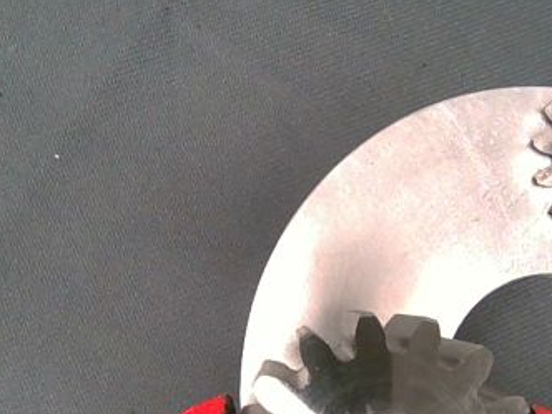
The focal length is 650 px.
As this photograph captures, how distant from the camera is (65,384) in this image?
13.4 centimetres

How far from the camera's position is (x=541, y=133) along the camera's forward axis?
0.442ft

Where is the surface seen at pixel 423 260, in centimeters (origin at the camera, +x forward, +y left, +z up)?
(13.3, -3.1, -1.1)

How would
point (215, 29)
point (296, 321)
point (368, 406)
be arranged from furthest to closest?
point (215, 29)
point (296, 321)
point (368, 406)

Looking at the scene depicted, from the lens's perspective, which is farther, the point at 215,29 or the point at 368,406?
the point at 215,29

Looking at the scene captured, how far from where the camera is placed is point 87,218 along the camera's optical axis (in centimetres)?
14.1

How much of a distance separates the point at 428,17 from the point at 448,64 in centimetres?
1.2

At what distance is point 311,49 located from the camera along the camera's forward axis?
150 millimetres

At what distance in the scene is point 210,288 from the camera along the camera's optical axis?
5.46 inches

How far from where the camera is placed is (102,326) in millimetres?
136

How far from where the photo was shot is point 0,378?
133 mm

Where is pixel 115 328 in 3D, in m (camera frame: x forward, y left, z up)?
(0.136, 0.034, -0.026)

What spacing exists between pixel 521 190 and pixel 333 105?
1.78 inches

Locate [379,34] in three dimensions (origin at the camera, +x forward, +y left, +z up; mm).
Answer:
(152, -24, 40)

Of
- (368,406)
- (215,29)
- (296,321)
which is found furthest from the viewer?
(215,29)

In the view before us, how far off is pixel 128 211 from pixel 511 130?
8.4 cm

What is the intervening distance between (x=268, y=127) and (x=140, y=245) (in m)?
0.038

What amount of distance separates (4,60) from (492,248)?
11.3cm

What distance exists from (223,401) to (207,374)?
4.9cm

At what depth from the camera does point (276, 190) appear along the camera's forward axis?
0.143 metres

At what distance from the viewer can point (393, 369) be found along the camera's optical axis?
0.083 m
